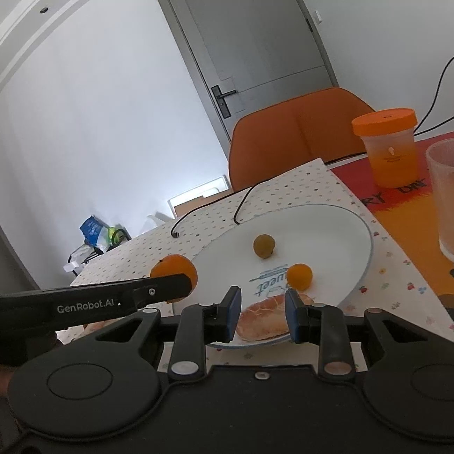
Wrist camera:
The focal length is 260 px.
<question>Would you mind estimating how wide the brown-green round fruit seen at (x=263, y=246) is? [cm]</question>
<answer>2.6 cm</answer>
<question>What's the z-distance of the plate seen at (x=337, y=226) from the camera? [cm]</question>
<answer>27.3 cm</answer>
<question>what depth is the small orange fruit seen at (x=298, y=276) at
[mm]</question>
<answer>237 mm</answer>
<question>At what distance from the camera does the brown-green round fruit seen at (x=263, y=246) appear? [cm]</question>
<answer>30.8 cm</answer>
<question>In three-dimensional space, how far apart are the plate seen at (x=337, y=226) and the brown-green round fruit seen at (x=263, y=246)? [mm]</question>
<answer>89 mm</answer>
